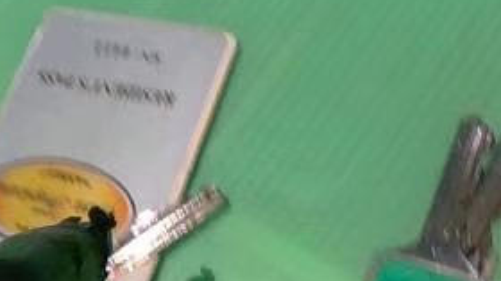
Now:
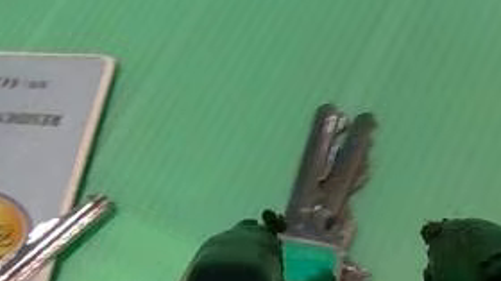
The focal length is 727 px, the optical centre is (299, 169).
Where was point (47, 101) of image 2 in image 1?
[160, 75]
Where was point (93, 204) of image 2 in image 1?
[204, 197]
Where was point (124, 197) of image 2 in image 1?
[237, 193]
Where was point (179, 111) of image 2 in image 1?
[304, 104]
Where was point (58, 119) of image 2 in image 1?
[171, 96]
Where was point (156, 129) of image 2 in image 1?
[277, 121]
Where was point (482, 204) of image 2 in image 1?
out of view
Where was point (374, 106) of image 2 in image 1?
out of view
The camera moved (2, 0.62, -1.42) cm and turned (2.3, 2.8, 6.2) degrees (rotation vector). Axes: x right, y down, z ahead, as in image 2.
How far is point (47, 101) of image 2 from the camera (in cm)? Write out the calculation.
Same point in image 1: (160, 75)
Lens distortion: small
Without the rotation = (160, 75) rotated by (-2.3, -2.8, -6.2) degrees = (116, 121)
Parallax in x = 116 - 47 = 69 px
Pixels from centre = 116 - 299 = -183 px
Depth = (focal length · move right - pixels from centre · move ahead) / parallax = (727 · 2 - (-183) · (-1.42)) / 69 = (1454 - 259.86) / 69 = 1194.14 / 69 = 17.3 cm
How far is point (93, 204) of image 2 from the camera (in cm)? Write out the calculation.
Same point in image 1: (204, 197)
Lens distortion: small
Without the rotation = (204, 197) rotated by (-2.3, -2.8, -6.2) degrees = (173, 239)
Parallax in x = 173 - 93 = 80 px
Pixels from centre = 173 - 299 = -126 px
Depth = (focal length · move right - pixels from centre · move ahead) / parallax = (727 · 2 - (-126) · (-1.42)) / 80 = (1454 - 178.92) / 80 = 1275.08 / 80 = 15.9 cm
